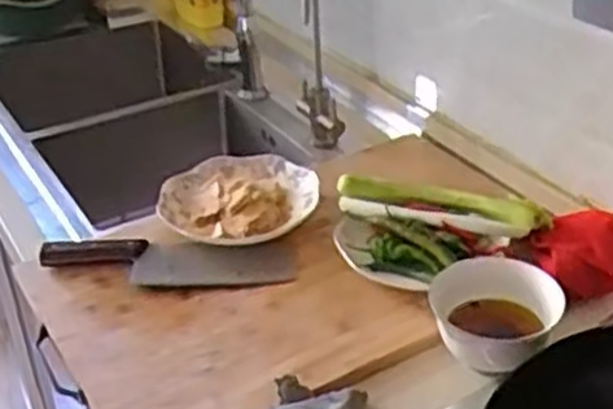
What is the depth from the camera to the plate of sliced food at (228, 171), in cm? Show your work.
Opposite edges: (157, 200), (319, 200)
Actual size across the view ~ 21.2 cm
Size in the image = 319 - 157 = 162 px
Focal length ~ 880 px
Distance = focal length * actual size / size in the image = 880 * 21.2 / 162 = 115.2 cm
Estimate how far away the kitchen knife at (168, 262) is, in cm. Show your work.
Opposite edges: (39, 262), (295, 262)
Actual size across the view ~ 30.8 cm
Size in the image = 295 - 39 = 256 px
Distance = focal length * actual size / size in the image = 880 * 30.8 / 256 = 105.9 cm
